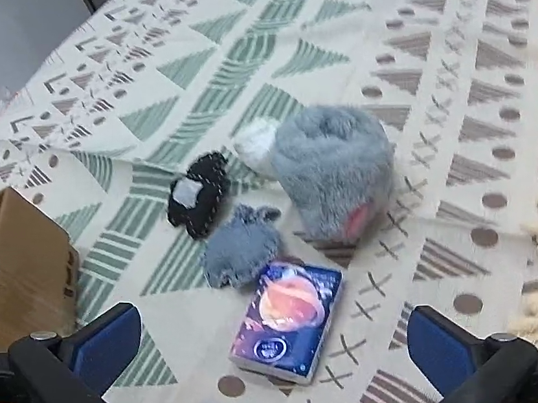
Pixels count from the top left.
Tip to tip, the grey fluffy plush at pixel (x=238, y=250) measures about 7 cm.
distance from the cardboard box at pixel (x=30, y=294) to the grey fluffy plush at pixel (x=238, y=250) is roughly 15 cm
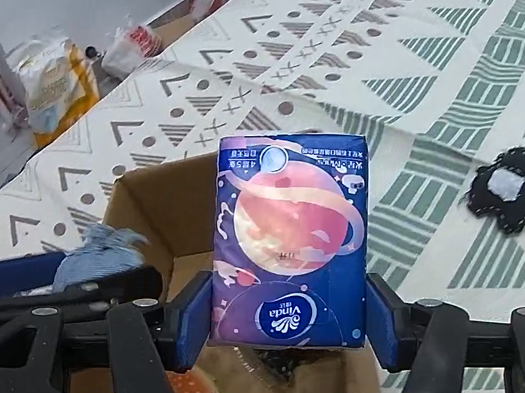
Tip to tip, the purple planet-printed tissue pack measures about 6 cm.
